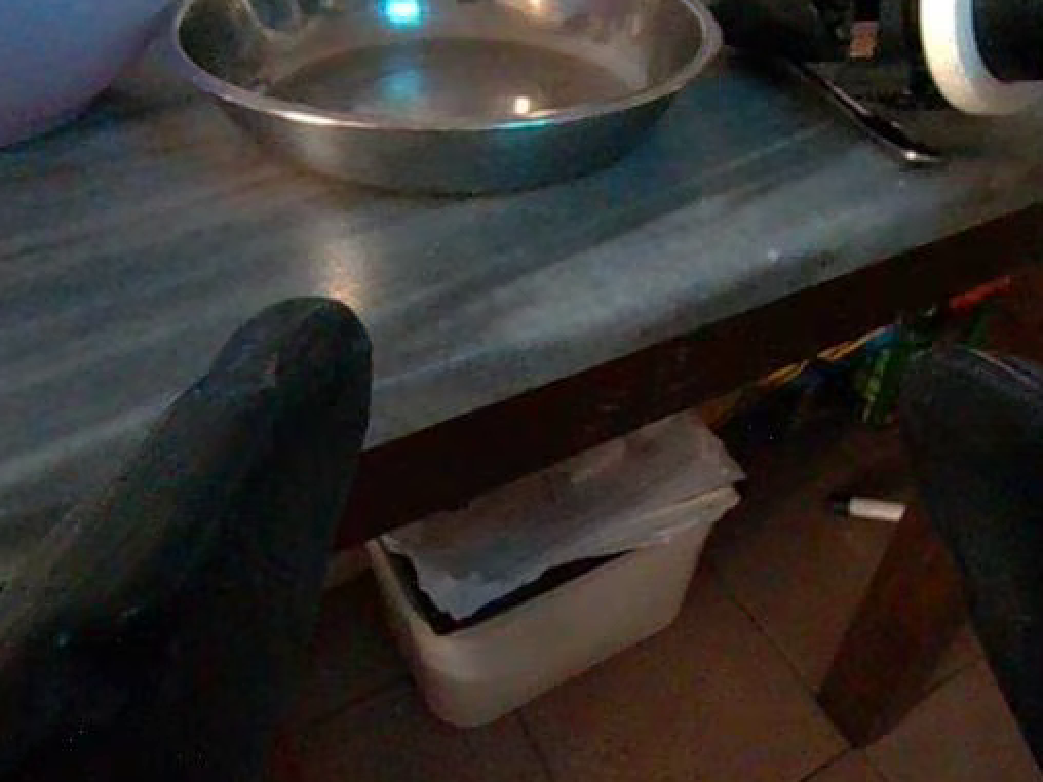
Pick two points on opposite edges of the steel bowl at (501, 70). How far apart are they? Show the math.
Real size ≈ 13.0 cm
Opposite edges: (187, 70), (701, 70)
Apparent size = 701 - 187 = 514 px
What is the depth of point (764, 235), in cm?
21.8
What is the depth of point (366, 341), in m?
0.102
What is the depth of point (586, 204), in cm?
22.2
